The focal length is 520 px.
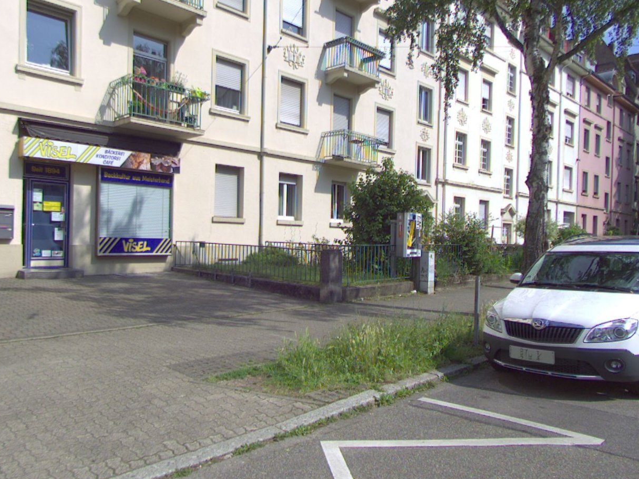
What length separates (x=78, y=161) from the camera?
12.1 m

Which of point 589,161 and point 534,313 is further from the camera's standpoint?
point 589,161

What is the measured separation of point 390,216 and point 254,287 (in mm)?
4276

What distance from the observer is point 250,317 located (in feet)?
28.7

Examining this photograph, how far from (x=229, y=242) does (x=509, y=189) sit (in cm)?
2244

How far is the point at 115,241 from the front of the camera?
13162 mm

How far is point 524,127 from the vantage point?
33.7 m

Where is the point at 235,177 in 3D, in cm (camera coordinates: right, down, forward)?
(-274, -195, 1675)

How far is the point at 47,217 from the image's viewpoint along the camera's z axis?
482 inches

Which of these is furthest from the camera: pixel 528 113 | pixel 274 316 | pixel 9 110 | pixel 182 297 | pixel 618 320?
pixel 528 113

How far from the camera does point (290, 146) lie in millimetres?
18306

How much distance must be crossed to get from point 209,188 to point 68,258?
4730 millimetres

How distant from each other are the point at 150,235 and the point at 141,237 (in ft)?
0.99

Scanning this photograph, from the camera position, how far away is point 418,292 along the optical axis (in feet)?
43.1

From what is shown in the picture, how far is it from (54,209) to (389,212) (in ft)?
28.6

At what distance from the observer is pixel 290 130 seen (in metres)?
18.3

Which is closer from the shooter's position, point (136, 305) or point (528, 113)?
point (136, 305)

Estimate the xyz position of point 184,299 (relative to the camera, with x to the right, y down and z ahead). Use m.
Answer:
(-2.69, 1.15, 10.11)

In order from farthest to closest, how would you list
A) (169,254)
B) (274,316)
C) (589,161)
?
(589,161), (169,254), (274,316)

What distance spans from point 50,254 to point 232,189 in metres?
6.15

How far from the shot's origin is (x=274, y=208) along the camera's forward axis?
17.8 m

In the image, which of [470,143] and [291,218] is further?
[470,143]

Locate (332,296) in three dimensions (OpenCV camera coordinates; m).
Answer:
(0.25, 1.12, 10.84)
